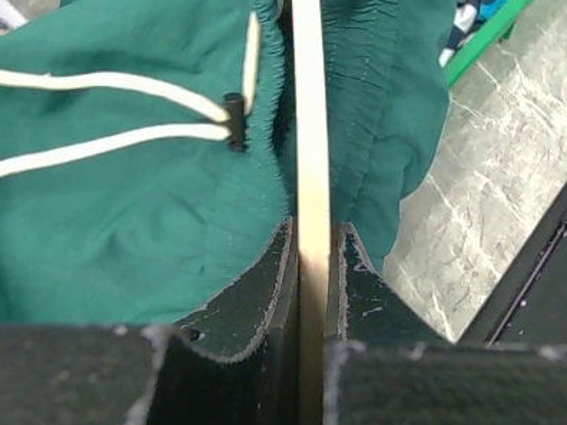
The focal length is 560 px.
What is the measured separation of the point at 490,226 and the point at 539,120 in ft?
0.32

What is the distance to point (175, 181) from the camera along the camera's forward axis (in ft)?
0.77

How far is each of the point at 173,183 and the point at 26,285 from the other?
7.4cm

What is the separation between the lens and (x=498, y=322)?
1.063 feet

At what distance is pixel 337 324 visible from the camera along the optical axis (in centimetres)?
8.3

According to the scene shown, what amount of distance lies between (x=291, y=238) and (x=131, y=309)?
12.0cm

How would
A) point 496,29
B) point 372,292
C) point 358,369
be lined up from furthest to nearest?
point 496,29
point 372,292
point 358,369

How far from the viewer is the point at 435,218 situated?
0.35 m

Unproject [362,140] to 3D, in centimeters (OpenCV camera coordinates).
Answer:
(3.1, -2.8, 21.3)

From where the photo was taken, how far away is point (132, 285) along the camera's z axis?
22.9 centimetres

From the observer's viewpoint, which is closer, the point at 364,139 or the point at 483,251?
the point at 364,139

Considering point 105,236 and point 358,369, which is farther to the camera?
point 105,236

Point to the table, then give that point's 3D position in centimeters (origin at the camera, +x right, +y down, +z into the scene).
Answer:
(520, 136), at (16.8, -5.3, 37.9)

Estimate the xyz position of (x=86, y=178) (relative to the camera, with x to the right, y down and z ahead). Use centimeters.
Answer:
(-8.2, -1.5, 24.3)

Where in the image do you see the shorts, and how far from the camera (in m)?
(106, 208), 0.241 m

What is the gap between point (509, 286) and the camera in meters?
0.33

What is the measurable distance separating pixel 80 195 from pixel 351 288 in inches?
6.91

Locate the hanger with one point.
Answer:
[312, 106]

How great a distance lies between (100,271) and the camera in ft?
0.77

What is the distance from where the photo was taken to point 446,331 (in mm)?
324
